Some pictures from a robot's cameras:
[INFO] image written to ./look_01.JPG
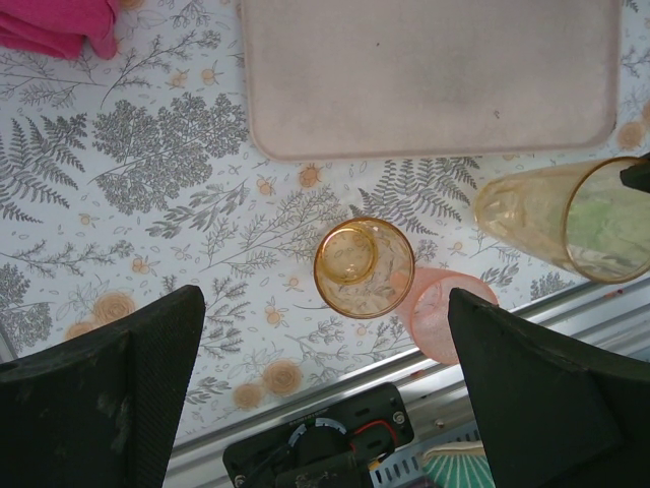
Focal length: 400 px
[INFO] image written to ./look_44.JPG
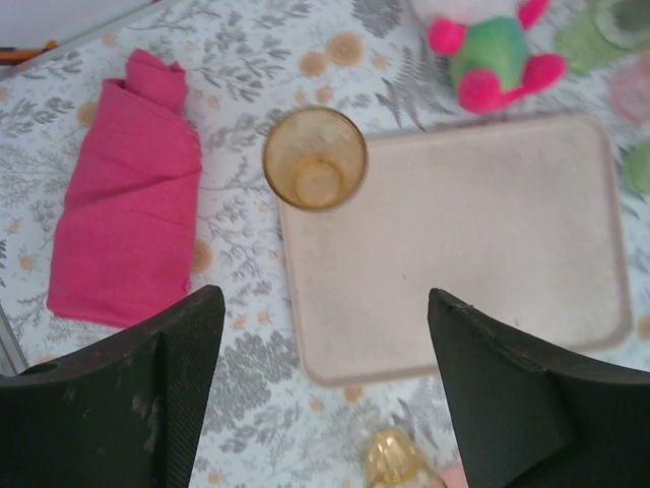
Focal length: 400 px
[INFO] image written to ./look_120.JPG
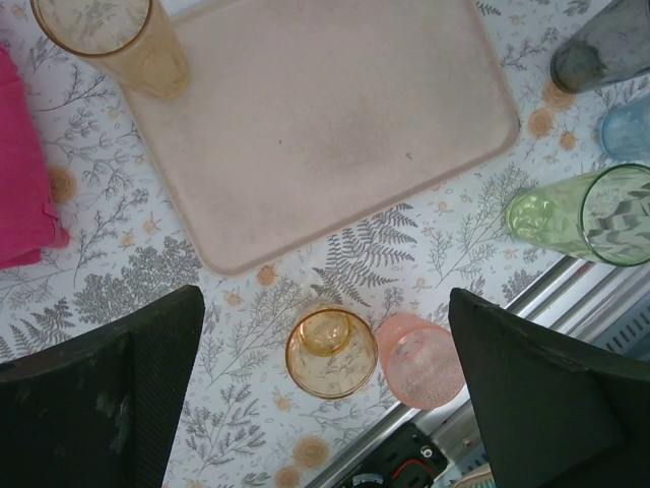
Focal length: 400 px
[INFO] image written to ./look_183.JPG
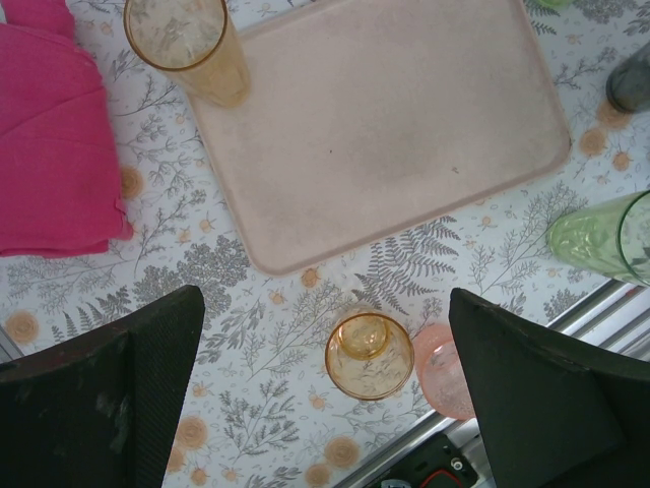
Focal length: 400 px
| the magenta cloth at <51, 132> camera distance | 38.9 cm |
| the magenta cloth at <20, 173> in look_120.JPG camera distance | 36.6 cm |
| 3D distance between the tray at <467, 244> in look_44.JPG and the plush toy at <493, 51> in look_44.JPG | 20.2 cm |
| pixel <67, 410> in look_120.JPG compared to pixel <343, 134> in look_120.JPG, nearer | pixel <67, 410> in look_120.JPG |
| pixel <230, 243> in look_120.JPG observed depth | 43.0 cm |
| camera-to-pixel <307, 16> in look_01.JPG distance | 37.9 cm |
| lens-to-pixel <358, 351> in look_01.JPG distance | 42.4 cm |
